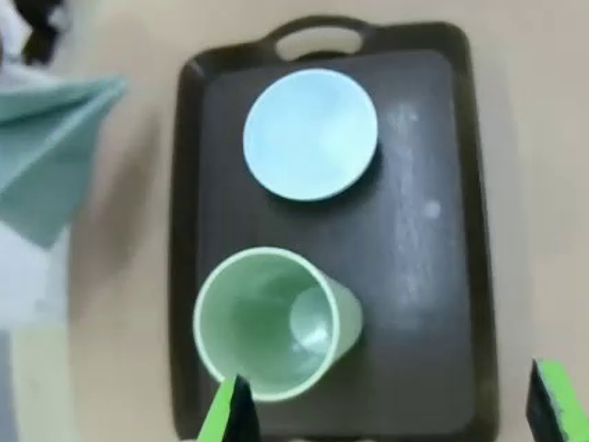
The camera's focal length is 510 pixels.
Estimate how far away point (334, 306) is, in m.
0.277
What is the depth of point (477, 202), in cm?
41.4
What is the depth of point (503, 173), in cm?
43.8
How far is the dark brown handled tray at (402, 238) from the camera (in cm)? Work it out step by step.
Actual span ≈ 28.3 cm
Edge pixels: (170, 256), (485, 236)
Span in the image = √((485 − 170)² + (256 − 236)²) = 316 px
Distance from the camera = focal length × actual span / span in the image = 510 × 28.3 / 316 = 45.7 cm
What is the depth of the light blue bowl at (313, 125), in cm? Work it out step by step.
Actual span ≈ 11.5 cm
Edge pixels: (243, 135), (377, 135)
Span in the image = 377 − 243 = 134 px
Distance from the camera = focal length × actual span / span in the image = 510 × 11.5 / 134 = 43.8 cm
